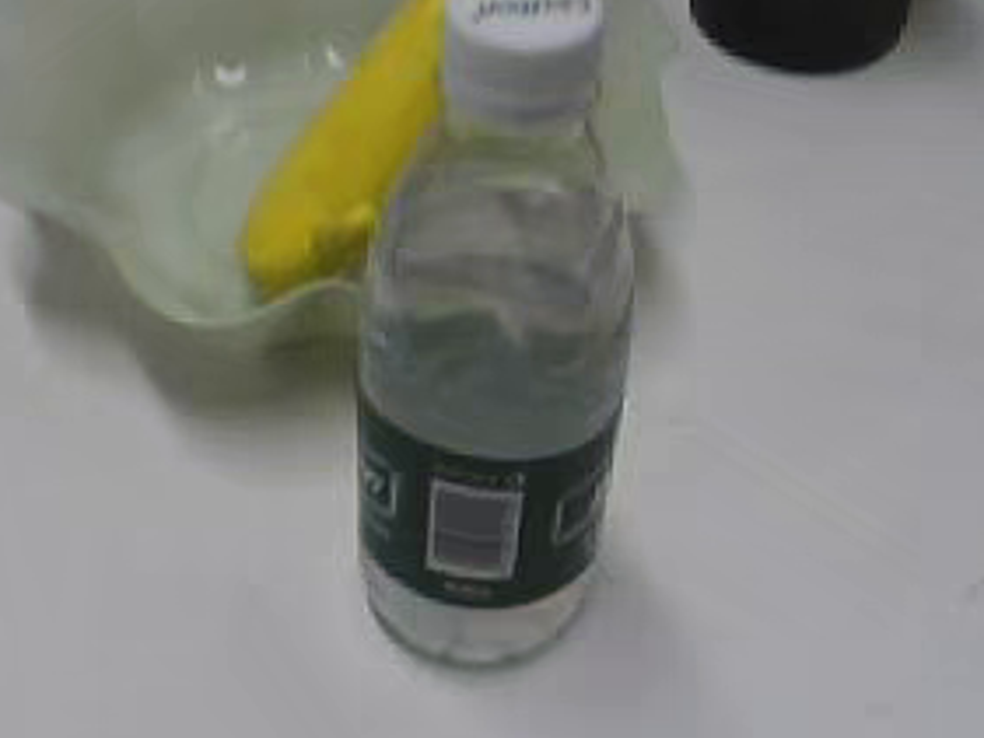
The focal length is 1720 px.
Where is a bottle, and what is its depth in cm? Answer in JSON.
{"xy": [492, 341], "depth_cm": 34.6}
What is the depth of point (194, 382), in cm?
48.3
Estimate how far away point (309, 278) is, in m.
0.455
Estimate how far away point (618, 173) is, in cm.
48.9
